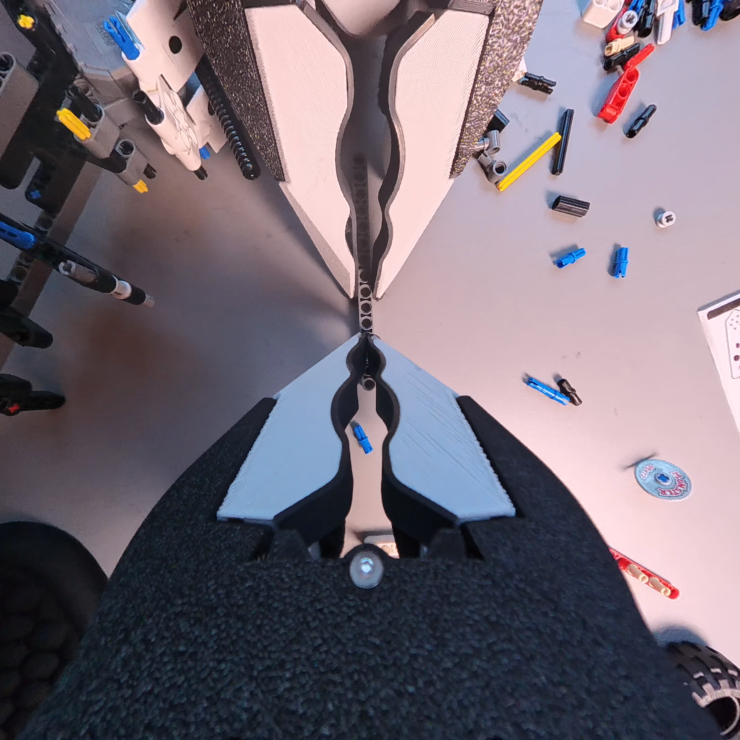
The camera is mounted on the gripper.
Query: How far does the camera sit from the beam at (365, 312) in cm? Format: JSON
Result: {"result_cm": 16.2}
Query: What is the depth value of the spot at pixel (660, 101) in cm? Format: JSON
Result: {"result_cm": 16.4}
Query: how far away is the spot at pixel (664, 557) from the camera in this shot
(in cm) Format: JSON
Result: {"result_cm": 18.8}
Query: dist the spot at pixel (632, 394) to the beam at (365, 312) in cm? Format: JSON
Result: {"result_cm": 16.0}
